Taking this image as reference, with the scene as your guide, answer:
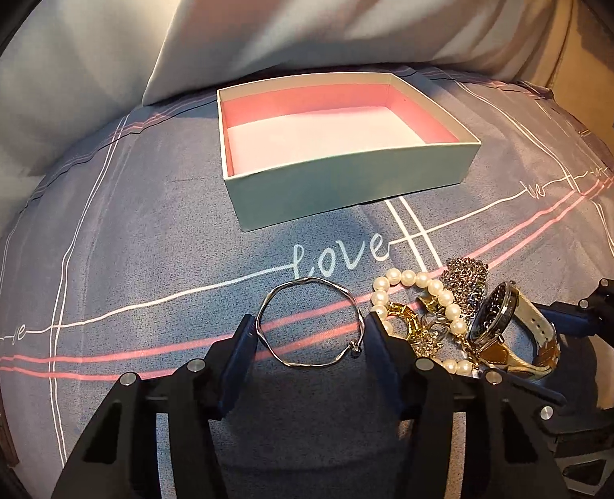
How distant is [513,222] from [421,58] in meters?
0.375

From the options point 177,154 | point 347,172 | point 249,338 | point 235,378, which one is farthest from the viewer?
point 177,154

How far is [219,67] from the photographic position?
9.91 inches

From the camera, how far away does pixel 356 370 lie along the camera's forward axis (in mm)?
111

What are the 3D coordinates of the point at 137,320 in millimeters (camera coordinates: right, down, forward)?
(-109, 45, 126)

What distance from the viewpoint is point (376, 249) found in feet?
0.502

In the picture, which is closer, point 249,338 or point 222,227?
point 249,338

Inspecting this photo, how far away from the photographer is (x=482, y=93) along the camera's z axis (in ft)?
1.024

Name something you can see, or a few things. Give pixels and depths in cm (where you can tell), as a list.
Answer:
- box (344, 185): 15.4 cm
- bangle (310, 324)
- bed sheet (131, 225): 17.2 cm

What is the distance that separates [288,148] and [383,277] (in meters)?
0.144

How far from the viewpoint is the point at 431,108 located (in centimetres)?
19.2

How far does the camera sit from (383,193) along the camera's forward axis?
173 mm

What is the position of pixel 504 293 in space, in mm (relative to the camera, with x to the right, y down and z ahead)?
(107, 23, 100)

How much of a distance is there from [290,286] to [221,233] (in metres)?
0.062

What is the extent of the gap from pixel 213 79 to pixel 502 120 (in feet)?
1.454

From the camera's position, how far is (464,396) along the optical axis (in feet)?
0.191

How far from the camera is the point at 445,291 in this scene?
13.0 cm

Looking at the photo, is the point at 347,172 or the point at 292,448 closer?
the point at 292,448
